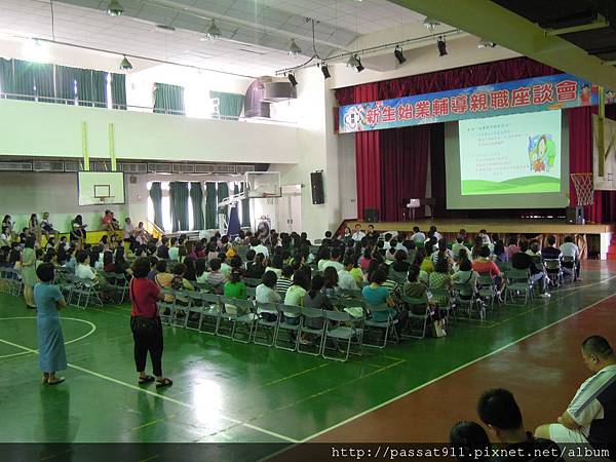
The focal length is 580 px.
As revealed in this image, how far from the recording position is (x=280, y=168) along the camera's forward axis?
22.1 meters

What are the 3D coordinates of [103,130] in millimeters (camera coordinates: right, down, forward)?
(-5702, -2787, 16047)

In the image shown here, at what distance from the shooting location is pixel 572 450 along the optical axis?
3244mm

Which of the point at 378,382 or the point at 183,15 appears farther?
the point at 183,15

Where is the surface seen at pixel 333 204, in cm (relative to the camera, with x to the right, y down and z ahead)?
(92, -96, 2106)

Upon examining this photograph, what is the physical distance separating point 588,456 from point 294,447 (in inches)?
90.1

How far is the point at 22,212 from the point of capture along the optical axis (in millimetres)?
17141

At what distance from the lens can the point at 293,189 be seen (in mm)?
21766

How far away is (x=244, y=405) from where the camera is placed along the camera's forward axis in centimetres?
566

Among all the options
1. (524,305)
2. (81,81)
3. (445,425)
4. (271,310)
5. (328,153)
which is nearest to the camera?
(445,425)

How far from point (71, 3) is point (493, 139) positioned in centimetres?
1253

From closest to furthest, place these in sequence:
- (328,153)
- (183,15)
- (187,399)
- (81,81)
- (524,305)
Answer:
(187,399) → (524,305) → (183,15) → (81,81) → (328,153)

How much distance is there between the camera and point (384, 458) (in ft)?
14.5

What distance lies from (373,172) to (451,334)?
12910 mm

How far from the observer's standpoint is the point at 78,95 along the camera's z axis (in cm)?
1739

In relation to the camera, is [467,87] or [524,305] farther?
[467,87]

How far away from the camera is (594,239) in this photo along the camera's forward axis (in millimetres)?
16094

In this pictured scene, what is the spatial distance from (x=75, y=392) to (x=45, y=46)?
13878 millimetres

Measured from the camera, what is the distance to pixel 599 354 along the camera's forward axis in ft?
10.9

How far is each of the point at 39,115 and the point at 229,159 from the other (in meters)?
6.23

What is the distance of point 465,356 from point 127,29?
12.8 m

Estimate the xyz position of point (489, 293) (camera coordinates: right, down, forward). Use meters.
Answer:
(2.87, 0.98, 9.14)

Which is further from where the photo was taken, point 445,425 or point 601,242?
point 601,242
